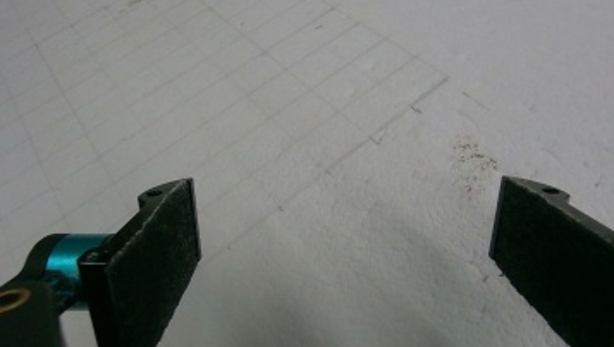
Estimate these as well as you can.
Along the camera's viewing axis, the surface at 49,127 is 187 millimeters out.
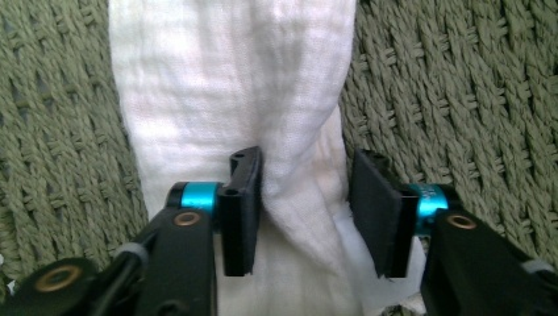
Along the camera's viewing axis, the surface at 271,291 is 94 millimeters out.
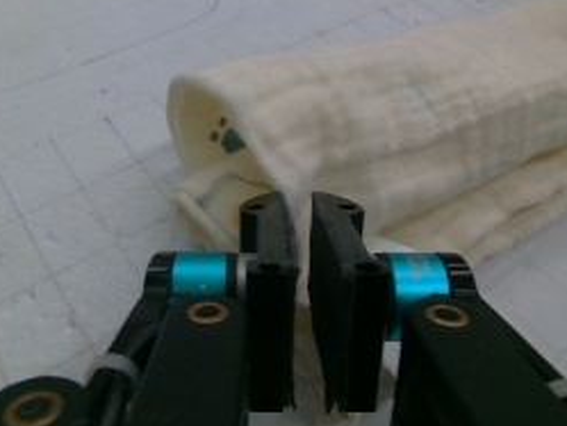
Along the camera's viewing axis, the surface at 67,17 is 200 millimeters out.
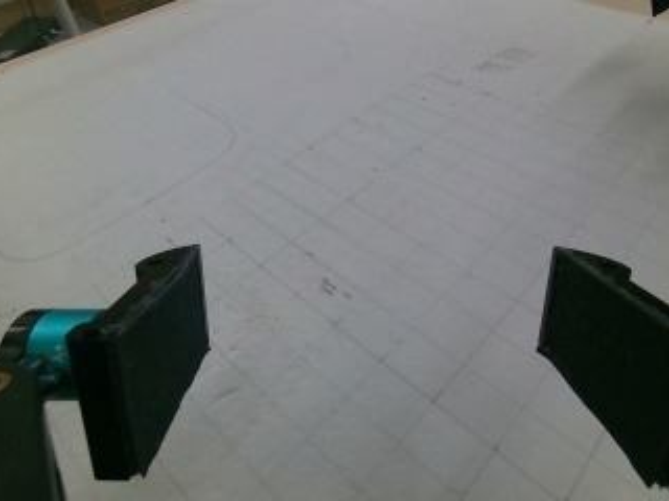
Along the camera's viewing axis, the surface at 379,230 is 219 millimeters out.
